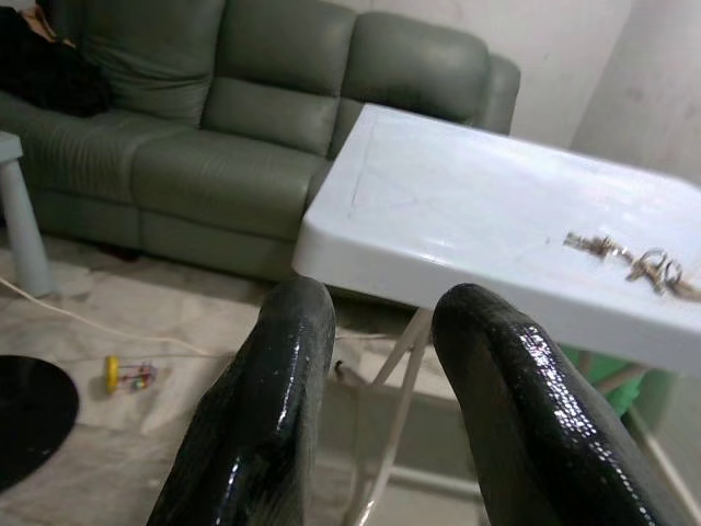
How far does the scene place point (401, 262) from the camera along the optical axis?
33.7 cm

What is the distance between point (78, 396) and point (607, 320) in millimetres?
1070

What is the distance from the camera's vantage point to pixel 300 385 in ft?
0.207

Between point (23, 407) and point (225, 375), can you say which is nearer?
point (225, 375)

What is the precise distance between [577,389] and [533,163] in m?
0.832

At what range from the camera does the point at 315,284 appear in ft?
0.327

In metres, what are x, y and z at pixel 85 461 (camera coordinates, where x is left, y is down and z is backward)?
(0.544, 0.401, -0.882)

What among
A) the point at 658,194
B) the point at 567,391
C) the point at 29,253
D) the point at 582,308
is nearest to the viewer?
the point at 567,391

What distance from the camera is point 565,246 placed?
1.455 ft

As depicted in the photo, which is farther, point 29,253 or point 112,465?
point 29,253

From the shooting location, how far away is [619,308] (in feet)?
1.112

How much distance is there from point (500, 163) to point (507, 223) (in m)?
0.324

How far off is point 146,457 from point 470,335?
102.4cm

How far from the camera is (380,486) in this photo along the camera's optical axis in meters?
0.824

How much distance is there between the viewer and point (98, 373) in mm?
1065

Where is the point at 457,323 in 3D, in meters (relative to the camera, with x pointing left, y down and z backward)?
(-0.020, 0.013, -0.092)

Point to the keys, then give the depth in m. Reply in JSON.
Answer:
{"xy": [636, 256], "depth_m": 0.463}

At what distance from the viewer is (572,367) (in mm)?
67
